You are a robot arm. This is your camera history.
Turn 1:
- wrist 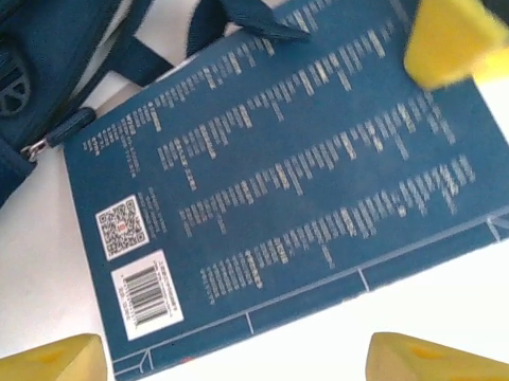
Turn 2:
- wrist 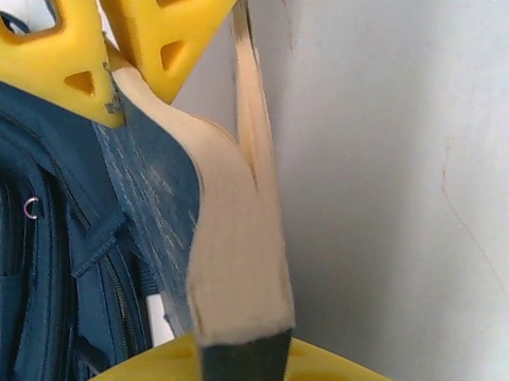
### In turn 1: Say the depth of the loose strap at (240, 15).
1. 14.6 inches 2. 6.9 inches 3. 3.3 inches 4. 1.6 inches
2. 6.9 inches

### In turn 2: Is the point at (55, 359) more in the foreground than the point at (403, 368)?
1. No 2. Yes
1. No

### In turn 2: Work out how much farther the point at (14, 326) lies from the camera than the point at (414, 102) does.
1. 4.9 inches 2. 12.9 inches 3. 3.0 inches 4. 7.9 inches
3. 3.0 inches

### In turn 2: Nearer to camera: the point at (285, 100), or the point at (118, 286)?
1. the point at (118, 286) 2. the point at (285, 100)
2. the point at (285, 100)

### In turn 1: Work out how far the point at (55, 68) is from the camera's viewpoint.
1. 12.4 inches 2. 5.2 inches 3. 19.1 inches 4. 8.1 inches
4. 8.1 inches

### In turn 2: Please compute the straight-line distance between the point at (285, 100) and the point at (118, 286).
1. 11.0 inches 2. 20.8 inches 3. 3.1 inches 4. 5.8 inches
4. 5.8 inches

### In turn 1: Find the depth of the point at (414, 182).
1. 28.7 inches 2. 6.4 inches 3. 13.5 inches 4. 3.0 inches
2. 6.4 inches

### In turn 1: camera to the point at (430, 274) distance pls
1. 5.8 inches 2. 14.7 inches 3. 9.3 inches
3. 9.3 inches

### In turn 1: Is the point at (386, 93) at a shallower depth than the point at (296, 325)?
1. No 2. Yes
2. Yes

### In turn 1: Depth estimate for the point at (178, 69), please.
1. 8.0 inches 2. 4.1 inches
1. 8.0 inches

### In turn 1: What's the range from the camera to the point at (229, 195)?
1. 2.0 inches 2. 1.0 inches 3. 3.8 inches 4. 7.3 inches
4. 7.3 inches

